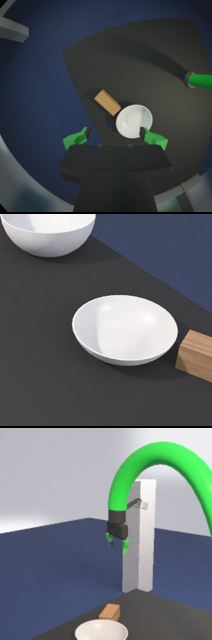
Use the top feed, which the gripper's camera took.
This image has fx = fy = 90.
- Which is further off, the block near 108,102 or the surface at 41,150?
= surface at 41,150
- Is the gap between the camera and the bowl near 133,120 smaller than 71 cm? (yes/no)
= yes
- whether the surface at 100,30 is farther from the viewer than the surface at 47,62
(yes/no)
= no
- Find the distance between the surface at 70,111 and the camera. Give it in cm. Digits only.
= 118.8
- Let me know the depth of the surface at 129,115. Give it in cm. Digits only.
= 41.4
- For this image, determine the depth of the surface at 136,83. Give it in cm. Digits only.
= 37.7
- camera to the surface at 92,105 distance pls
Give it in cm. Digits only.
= 42.1
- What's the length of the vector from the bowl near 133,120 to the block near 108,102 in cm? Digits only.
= 15.5
